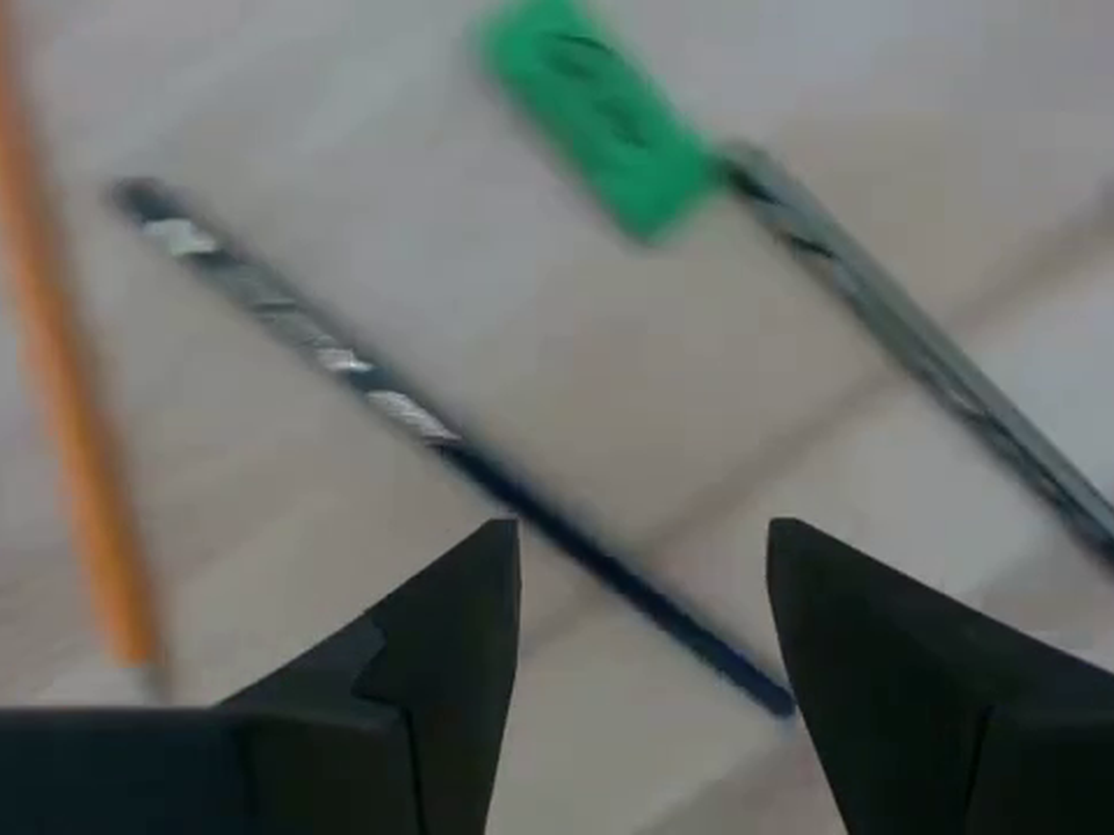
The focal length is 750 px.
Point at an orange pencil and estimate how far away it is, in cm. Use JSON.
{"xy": [52, 349], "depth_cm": 13.6}
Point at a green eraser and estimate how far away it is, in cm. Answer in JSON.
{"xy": [597, 117], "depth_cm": 13.0}
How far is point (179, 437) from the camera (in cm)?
13.8
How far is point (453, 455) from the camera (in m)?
0.139
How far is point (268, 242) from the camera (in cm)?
13.5
